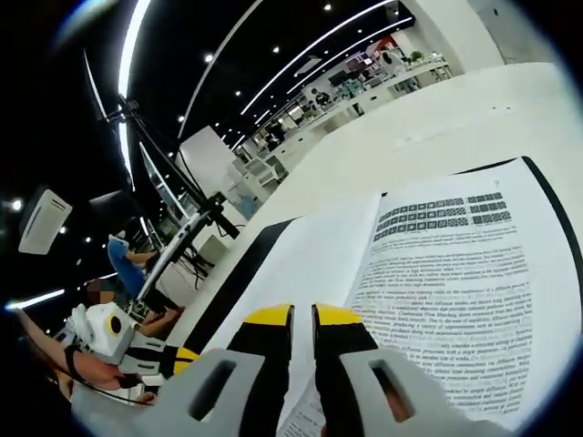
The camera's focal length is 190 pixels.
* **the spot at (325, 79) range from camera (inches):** 172.6
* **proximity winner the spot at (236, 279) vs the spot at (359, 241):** spot at (359, 241)
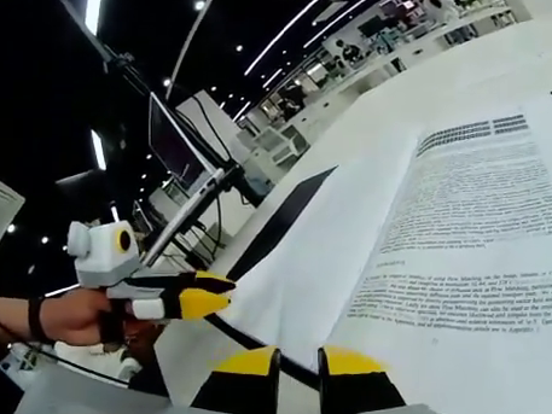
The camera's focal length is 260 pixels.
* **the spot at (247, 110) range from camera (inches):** 211.8
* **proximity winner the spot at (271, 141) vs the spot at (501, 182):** spot at (501, 182)
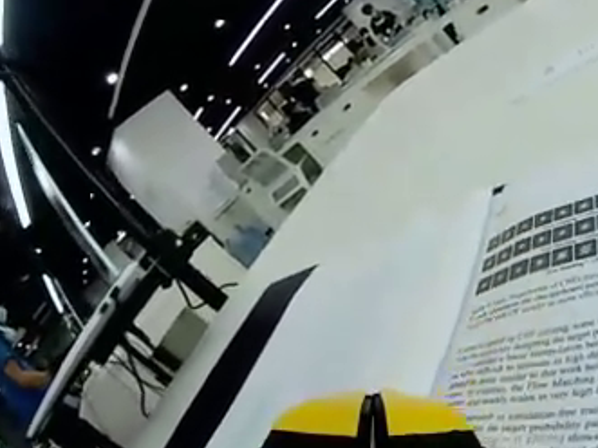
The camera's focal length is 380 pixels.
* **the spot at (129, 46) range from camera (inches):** 131.5
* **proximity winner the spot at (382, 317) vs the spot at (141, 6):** spot at (382, 317)
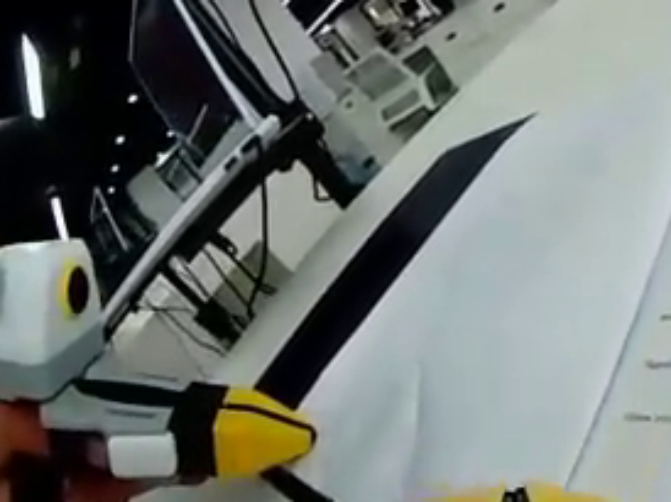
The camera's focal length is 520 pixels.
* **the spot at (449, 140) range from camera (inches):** 20.1
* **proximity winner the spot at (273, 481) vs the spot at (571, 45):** spot at (273, 481)
